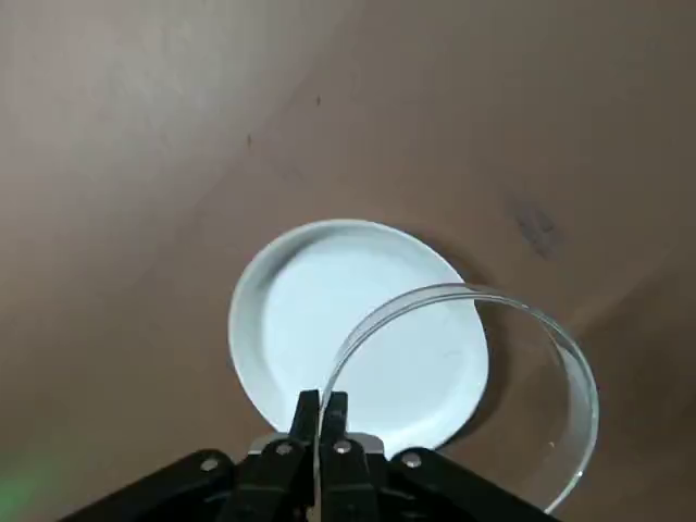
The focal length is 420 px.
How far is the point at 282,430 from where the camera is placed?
32.7cm

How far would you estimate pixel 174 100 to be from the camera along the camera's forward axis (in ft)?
1.00

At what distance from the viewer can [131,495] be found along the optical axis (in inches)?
3.60

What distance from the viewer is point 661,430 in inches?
10.88

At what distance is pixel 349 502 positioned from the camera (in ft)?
0.26

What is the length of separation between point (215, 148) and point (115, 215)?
0.357 ft

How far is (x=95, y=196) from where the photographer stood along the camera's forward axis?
340 millimetres

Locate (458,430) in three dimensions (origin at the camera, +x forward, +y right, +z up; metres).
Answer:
(0.295, 0.077, -0.118)

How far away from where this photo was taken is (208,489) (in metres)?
0.10

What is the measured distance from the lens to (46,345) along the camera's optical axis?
0.39 meters

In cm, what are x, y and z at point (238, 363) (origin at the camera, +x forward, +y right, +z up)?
(32.3, -8.5, -7.8)

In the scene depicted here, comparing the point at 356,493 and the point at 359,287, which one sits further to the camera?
the point at 359,287

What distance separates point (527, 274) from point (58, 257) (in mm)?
382

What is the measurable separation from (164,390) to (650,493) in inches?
15.07

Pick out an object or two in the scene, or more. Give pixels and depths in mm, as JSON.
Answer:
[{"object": "white disc", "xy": [349, 317], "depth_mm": 308}]

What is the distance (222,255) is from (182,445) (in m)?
0.19

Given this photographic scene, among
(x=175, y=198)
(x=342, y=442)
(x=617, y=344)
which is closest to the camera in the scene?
(x=342, y=442)

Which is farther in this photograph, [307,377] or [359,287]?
[307,377]
